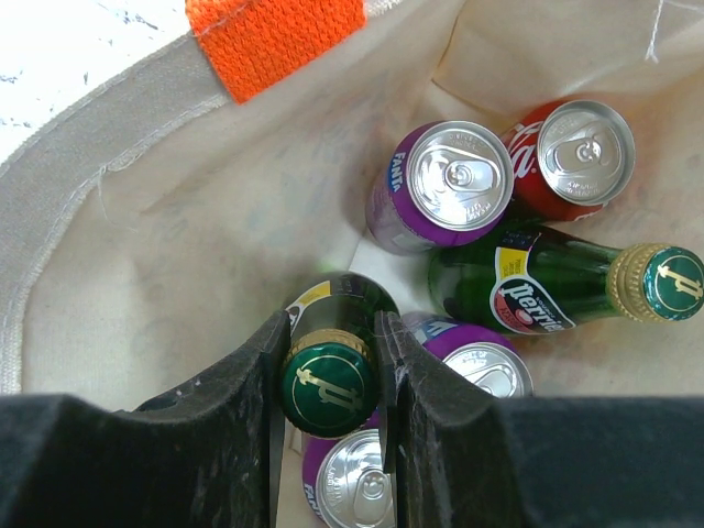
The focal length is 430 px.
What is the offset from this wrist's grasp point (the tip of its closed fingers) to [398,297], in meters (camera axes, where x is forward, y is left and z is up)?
(0.161, -0.039, -0.004)

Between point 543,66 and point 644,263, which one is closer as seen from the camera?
point 644,263

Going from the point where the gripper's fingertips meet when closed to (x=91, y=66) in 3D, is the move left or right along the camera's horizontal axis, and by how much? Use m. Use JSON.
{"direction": "left", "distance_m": 0.173}

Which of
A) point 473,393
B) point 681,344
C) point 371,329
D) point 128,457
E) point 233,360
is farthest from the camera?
point 681,344

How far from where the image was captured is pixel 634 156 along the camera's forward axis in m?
0.214

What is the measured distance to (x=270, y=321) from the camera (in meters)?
0.132

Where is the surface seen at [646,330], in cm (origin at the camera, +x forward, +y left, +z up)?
(19.4, -13.2, -2.9)

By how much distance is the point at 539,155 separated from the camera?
22.6 cm

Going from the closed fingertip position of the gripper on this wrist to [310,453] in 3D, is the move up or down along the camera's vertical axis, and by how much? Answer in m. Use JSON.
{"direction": "down", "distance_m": 0.070}

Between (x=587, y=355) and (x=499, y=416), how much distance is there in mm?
211

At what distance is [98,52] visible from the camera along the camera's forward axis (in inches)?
11.57

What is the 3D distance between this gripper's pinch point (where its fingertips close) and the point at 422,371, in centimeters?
6.1

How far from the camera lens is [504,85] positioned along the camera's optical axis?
252mm

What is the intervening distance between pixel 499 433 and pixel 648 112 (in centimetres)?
23.7

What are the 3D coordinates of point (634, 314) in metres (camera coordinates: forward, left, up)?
(0.154, -0.101, -0.017)

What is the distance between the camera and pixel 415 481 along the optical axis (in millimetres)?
72

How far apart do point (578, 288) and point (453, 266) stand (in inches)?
3.68

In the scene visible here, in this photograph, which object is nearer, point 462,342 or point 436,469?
point 436,469

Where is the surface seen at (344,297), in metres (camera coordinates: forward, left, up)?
(0.159, 0.003, -0.012)

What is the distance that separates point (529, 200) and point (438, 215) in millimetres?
69

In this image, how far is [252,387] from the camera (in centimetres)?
8.7

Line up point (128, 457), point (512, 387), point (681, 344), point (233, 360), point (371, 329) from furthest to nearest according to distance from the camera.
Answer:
point (512, 387)
point (681, 344)
point (371, 329)
point (233, 360)
point (128, 457)

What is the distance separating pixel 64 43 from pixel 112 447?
0.348 metres

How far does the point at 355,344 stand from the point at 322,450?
4.24 inches

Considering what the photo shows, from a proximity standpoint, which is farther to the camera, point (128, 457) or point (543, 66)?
point (543, 66)

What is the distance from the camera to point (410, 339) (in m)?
0.114

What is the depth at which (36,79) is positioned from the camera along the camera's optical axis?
289mm
